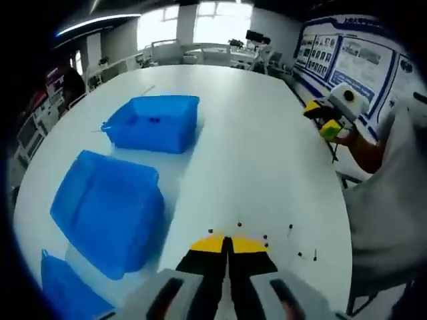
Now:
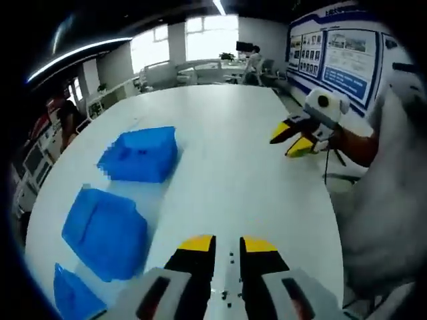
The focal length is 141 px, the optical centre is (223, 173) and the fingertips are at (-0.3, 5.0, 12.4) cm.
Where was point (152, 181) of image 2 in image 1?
[169, 151]
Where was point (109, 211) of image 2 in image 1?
[116, 182]
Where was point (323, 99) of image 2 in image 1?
[349, 93]
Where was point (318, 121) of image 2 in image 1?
[340, 113]
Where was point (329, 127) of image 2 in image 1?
[349, 121]
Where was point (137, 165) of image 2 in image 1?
[150, 133]
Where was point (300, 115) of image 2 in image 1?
[325, 102]
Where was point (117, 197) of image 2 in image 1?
[131, 164]
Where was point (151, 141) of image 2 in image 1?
[169, 109]
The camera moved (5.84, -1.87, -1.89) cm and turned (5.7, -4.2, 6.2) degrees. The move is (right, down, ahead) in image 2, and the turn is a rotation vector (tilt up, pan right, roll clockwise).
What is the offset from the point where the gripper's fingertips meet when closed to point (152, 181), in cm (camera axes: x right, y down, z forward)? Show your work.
Match in image 1: (169, 151)
Lens distortion: too large to triangulate
Depth ~ 23.5 cm
Right of the camera ~ -13.1 cm
Down from the camera ~ 1.4 cm
Offset = (right, down, depth) - fingertips = (-13.1, 1.4, 23.5) - (-0.3, 5.0, 12.4) = (-12.8, -3.6, 11.1) cm
Between the fingers? no
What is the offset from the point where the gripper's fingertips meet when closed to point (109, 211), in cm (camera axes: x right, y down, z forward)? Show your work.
Match in image 1: (116, 182)
Lens distortion: too large to triangulate
Depth ~ 18.7 cm
Right of the camera ~ -20.8 cm
Down from the camera ~ 7.0 cm
Offset = (right, down, depth) - fingertips = (-20.8, 7.0, 18.7) - (-0.3, 5.0, 12.4) = (-20.5, 2.0, 6.3) cm
Between the fingers? no
